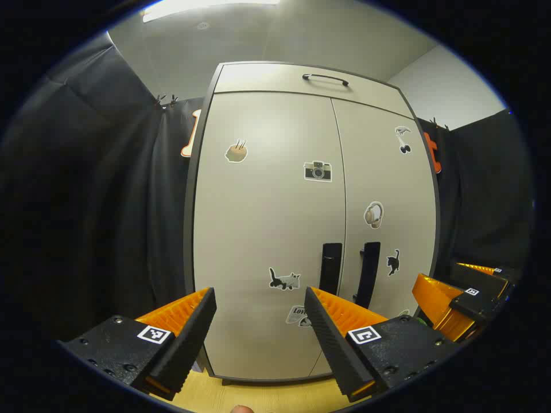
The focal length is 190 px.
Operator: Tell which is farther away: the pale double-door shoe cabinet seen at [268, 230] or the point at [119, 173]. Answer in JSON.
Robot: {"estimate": "point at [119, 173]"}
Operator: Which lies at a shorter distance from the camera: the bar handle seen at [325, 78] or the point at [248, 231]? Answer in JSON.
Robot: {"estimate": "point at [248, 231]"}
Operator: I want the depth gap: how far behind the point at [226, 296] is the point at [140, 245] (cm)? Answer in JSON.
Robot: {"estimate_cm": 32.0}
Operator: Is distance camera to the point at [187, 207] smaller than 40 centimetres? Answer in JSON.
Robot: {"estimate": true}
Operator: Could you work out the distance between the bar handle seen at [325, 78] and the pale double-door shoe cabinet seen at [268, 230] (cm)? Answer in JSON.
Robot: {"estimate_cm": 42.2}
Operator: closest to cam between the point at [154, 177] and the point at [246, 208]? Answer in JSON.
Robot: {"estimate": "point at [246, 208]"}
